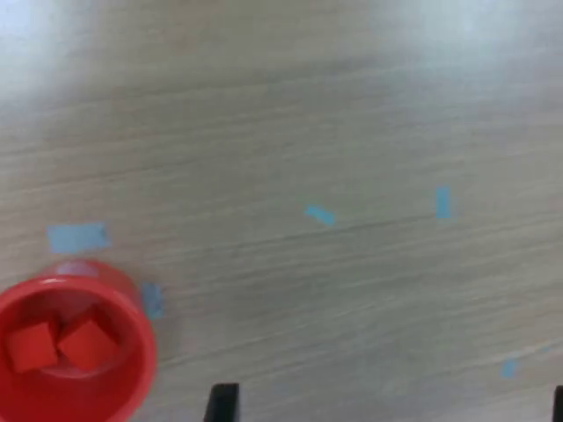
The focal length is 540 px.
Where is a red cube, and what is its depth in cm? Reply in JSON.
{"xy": [32, 343], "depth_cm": 31.8}
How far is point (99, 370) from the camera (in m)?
0.350
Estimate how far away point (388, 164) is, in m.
0.381
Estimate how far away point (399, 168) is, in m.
0.384
